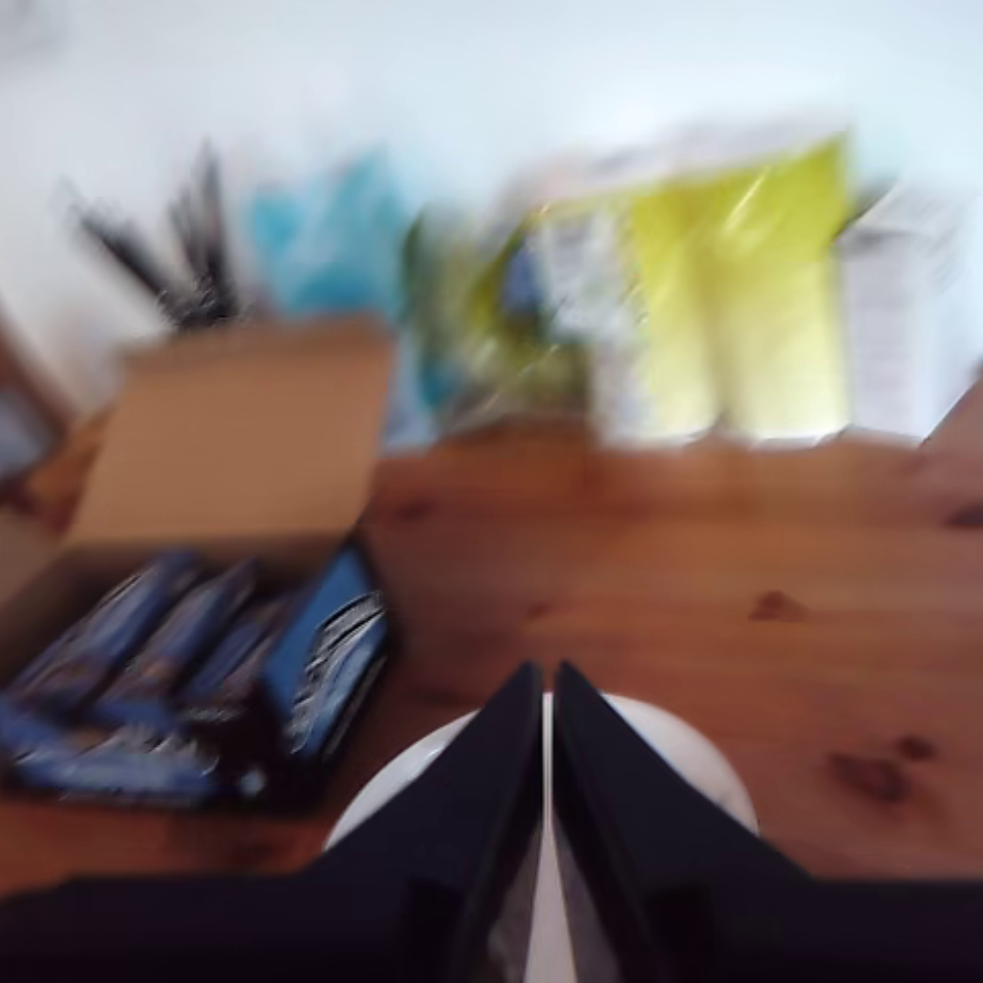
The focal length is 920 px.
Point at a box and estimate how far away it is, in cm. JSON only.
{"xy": [912, 357], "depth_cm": 61.0}
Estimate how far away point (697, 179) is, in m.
0.59
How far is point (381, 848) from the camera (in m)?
0.08
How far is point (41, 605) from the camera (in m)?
0.61
